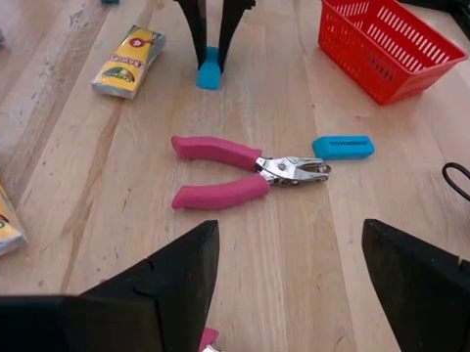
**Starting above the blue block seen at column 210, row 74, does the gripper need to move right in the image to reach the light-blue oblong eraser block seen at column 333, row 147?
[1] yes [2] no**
1

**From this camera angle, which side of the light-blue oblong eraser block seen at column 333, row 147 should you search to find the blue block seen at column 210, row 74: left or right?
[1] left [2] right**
1

